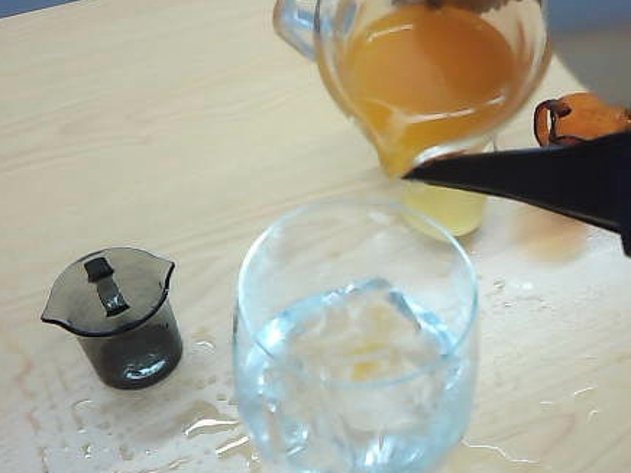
Prompt: I need the actual distance from the point at (x=62, y=22) to the cup @ (x=433, y=13), not the on-screen one. Report lengths in m. Roughly is fine. Format: JSON
Response: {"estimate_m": 0.55}

Prompt: The point at (x=596, y=457) — depth? Report lengths in m. Roughly is fine. Format: JSON
Response: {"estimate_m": 0.34}

Prompt: From where this photo was taken, how far away is the cup @ (x=433, y=13)? Report lengths in m. Roughly is fine. Format: JSON
Response: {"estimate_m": 0.19}

